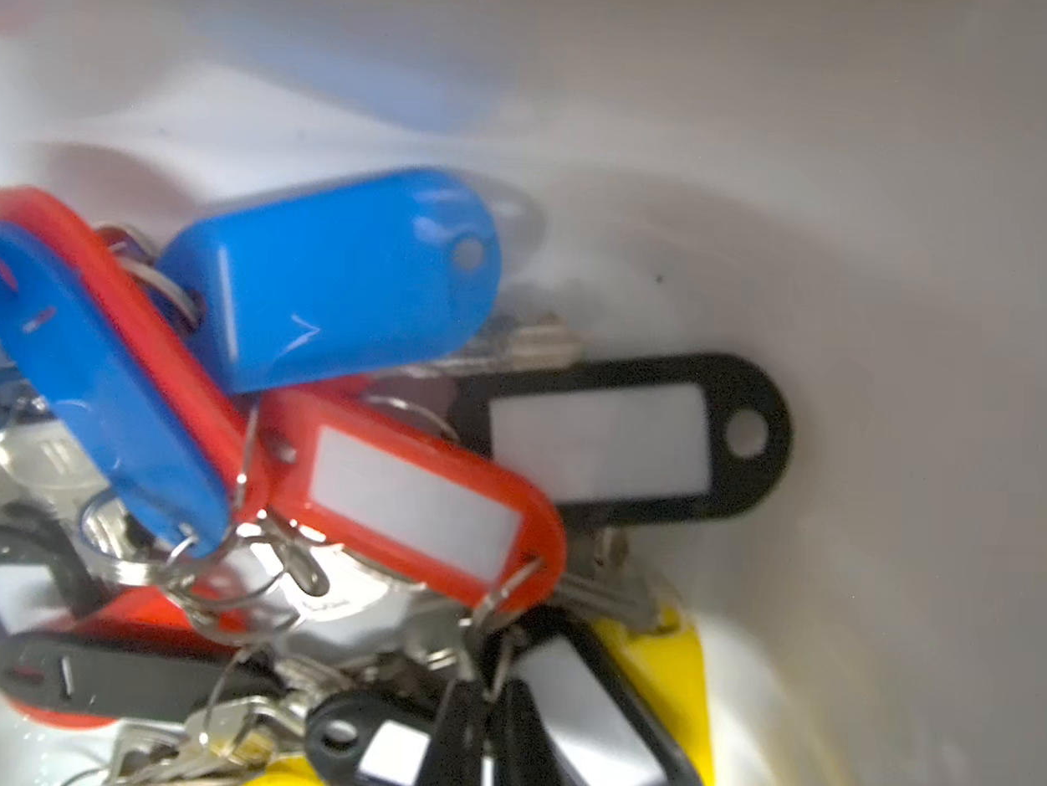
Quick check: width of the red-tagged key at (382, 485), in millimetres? 20 millimetres
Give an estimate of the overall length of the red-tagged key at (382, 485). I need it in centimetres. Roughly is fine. 5 centimetres
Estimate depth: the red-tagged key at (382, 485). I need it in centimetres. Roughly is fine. 8 centimetres
